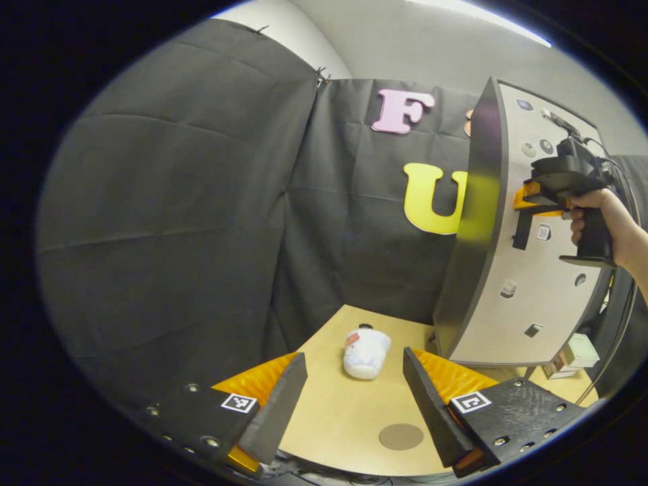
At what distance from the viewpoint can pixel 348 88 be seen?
890 mm

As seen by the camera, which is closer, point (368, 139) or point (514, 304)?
point (514, 304)

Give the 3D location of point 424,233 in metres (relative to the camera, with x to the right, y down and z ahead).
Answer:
(0.412, -0.044, 0.815)

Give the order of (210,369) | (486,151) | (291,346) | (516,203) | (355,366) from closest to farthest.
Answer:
(516,203), (486,151), (355,366), (210,369), (291,346)

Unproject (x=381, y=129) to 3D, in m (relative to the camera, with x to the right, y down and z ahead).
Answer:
(0.247, -0.611, 0.858)

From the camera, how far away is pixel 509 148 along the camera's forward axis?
272 mm

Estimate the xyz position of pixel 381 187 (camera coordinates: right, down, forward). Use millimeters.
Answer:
(240, -271, 876)

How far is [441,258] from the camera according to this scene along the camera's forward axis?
79.6 centimetres

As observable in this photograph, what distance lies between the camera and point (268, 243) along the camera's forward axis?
93.0cm

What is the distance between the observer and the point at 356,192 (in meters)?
0.91

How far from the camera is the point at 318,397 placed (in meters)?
0.42

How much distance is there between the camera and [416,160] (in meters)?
0.82

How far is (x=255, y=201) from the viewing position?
0.84 metres

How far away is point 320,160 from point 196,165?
556 millimetres

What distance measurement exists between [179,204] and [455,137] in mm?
1160

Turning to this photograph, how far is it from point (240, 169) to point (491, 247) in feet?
2.76

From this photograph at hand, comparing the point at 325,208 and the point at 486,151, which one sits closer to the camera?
the point at 486,151

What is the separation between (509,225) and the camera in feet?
0.99

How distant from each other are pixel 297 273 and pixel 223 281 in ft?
1.18

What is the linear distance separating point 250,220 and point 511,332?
0.96 meters

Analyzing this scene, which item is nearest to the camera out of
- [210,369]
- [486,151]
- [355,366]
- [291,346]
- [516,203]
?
[516,203]

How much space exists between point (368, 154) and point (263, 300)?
2.935ft

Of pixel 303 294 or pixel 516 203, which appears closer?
pixel 516 203
